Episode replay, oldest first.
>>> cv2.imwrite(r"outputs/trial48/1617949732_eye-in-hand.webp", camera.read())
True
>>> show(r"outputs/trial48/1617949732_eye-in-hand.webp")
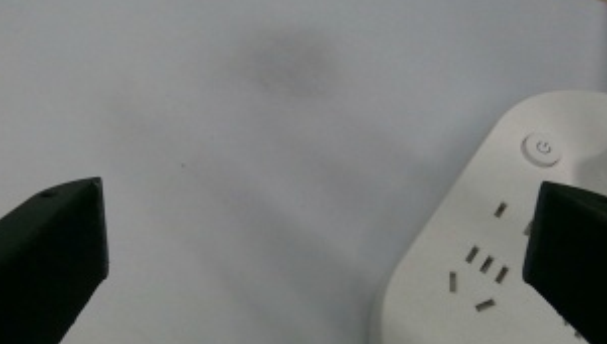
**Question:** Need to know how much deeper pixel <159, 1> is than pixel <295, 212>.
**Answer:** 57 millimetres

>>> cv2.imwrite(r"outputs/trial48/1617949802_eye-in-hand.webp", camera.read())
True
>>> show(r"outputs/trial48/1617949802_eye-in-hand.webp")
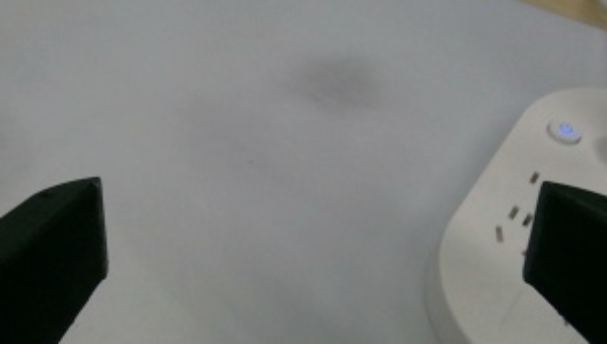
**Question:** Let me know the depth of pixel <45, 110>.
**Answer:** 296 millimetres

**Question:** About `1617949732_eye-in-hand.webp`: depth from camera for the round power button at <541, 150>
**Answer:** 198 millimetres

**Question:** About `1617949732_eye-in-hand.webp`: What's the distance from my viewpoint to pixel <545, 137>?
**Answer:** 201 millimetres

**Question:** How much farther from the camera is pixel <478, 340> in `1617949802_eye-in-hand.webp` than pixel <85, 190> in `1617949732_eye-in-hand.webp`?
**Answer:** 93 millimetres

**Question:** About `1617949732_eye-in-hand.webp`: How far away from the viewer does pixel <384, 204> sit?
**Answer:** 219 millimetres

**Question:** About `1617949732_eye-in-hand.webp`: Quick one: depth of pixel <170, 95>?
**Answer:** 243 millimetres

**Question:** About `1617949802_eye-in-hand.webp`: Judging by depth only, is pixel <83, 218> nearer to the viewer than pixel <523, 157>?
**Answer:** yes

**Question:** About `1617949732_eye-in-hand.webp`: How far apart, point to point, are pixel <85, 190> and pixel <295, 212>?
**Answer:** 140 millimetres

